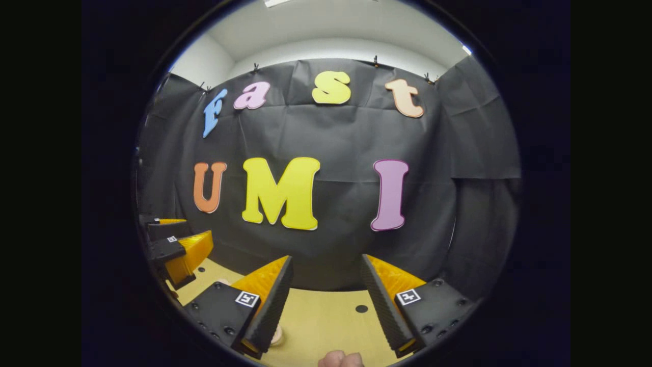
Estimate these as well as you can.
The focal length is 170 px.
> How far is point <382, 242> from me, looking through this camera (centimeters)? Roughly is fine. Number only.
62
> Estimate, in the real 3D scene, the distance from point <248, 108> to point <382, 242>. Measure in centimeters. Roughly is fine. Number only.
101
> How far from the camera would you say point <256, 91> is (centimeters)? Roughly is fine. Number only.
70
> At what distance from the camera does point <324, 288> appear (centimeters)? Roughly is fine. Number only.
64
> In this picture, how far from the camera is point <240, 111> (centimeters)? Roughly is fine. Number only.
72
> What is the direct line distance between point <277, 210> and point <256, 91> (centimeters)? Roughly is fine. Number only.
76
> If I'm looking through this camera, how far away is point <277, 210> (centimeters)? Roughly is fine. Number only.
64
